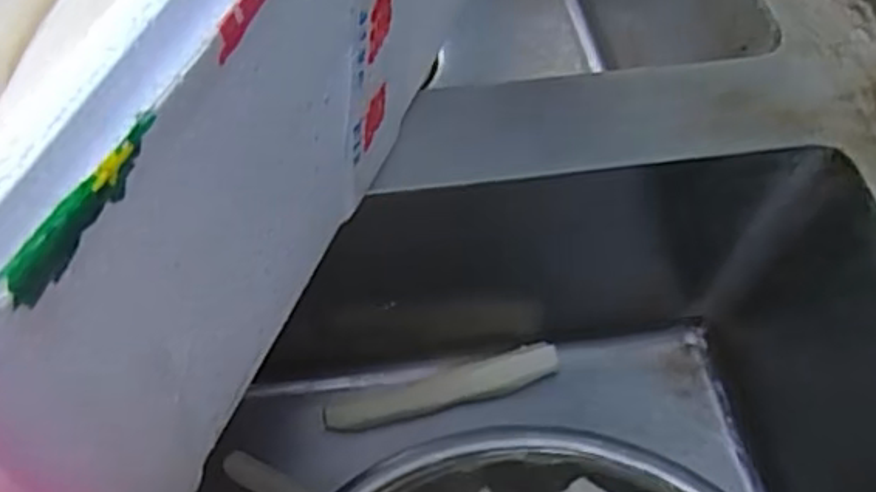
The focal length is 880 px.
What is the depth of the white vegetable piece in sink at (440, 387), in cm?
64.0
